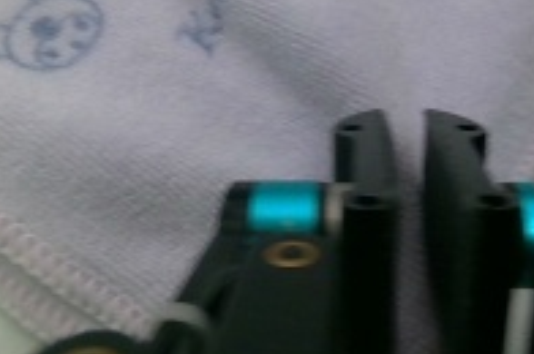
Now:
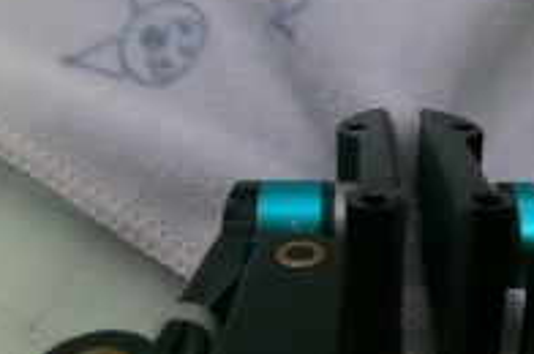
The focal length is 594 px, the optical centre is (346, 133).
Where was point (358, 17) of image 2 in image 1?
[299, 7]
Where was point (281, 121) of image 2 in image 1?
[214, 118]
